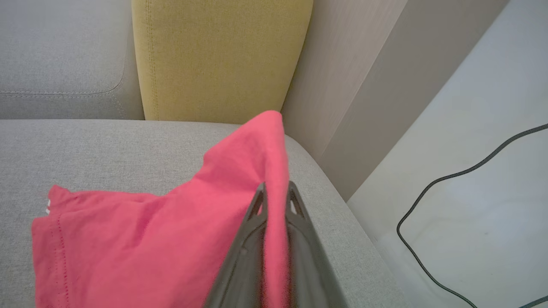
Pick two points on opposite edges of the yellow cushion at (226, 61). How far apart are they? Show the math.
Real size ≈ 30.3 cm
Endpoints: (137, 61), (296, 61)
Size in pixels = 296 − 137 = 159 px
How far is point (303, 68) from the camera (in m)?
0.469
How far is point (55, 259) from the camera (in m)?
0.134
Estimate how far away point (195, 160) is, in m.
0.284
